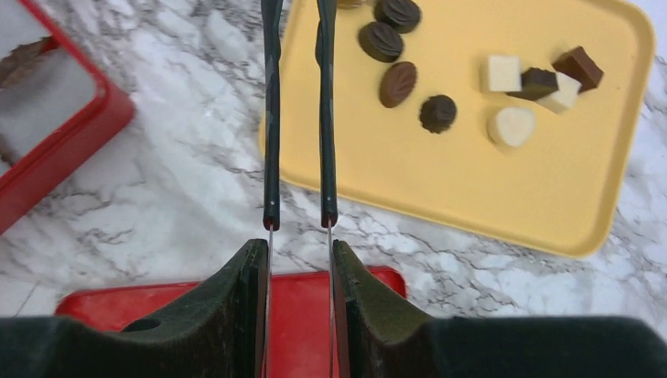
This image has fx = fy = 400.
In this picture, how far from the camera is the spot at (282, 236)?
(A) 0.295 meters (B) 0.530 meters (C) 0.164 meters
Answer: (A)
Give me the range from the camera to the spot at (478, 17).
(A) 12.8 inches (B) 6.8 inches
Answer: (A)
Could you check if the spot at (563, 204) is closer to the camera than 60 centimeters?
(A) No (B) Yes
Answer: (B)
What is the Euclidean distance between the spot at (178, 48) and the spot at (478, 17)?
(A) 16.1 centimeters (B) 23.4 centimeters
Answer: (B)
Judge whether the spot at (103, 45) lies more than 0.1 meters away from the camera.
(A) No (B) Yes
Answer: (B)
